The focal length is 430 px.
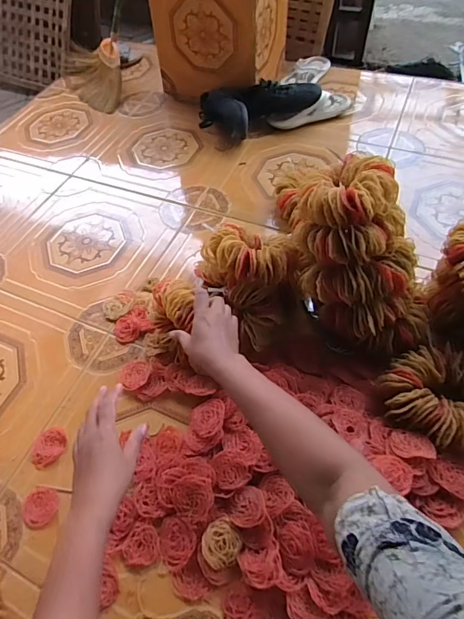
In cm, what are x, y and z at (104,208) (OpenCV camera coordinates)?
(-33.7, -26.9, 108.3)

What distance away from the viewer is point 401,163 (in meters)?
1.122

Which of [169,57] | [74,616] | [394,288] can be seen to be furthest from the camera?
[169,57]

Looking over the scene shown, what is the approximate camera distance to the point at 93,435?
0.513m

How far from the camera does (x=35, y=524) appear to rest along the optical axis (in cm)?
67.6

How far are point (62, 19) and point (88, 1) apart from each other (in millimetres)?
336

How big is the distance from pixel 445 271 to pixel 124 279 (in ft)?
2.085

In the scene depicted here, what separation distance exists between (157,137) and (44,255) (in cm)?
51.8

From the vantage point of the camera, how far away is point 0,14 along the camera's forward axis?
1.567 m

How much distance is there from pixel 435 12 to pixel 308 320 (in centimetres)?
189.0

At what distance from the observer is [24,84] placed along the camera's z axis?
163.7 centimetres

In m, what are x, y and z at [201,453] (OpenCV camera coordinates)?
(-0.052, 0.222, 0.697)

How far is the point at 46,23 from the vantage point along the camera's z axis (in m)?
1.515

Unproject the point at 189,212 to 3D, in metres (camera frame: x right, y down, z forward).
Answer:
(-0.111, -0.249, 1.055)

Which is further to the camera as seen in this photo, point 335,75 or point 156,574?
point 335,75

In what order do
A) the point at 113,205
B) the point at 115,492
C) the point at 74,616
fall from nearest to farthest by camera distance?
the point at 74,616 → the point at 115,492 → the point at 113,205

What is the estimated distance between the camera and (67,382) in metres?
0.806

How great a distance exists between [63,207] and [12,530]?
2.454ft

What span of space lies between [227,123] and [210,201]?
265mm

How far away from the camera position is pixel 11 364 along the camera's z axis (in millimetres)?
833

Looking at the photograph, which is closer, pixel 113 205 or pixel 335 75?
pixel 113 205

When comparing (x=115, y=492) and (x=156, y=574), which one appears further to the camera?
(x=156, y=574)

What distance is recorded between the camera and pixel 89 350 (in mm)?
845
